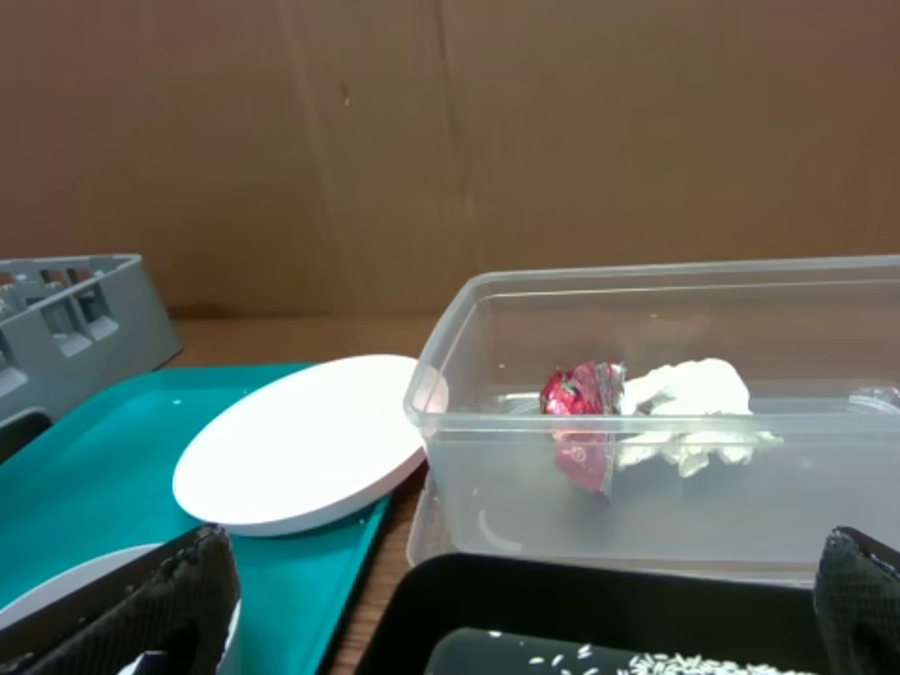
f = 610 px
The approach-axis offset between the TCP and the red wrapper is 0.281 metres.
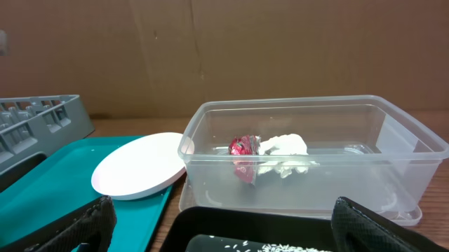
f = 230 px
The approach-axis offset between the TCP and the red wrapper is 0.282 metres.
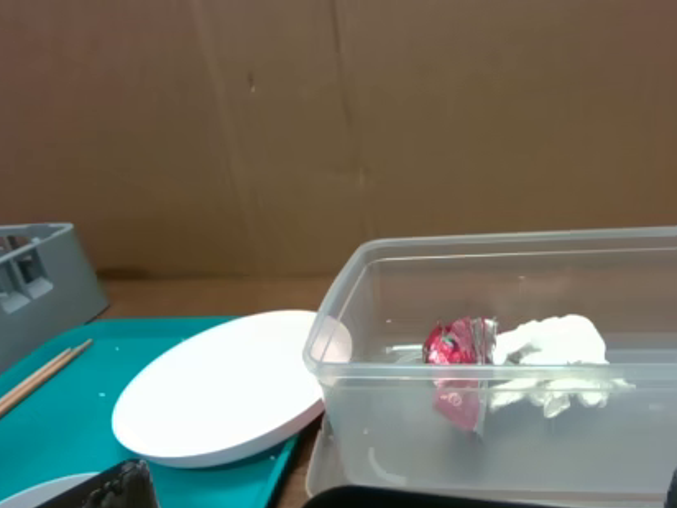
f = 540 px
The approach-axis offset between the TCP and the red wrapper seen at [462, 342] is 0.282 metres.
